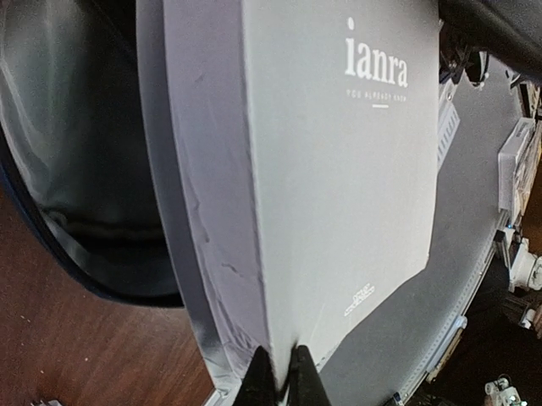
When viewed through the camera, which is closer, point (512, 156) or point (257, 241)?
point (257, 241)

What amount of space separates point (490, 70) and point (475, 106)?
12.2cm

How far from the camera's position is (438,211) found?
370mm

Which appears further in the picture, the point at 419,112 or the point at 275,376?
the point at 419,112

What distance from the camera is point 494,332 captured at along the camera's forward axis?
0.743 m

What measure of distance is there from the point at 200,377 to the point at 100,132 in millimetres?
235

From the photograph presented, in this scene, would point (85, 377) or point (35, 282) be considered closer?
point (35, 282)

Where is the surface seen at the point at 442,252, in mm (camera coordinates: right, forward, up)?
(267, 409, -67)

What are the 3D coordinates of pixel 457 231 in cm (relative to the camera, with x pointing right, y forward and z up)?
(30.9, 42.4, -3.4)

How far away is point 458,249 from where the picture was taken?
445 mm

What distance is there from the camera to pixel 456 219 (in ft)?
1.346

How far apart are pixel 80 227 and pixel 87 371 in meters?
0.135

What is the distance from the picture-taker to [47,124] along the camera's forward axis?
0.132 meters

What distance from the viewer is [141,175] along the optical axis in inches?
6.90

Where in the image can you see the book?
[339,168]

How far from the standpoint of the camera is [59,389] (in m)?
0.170

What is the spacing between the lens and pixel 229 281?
0.268 ft

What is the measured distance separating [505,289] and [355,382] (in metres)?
0.601
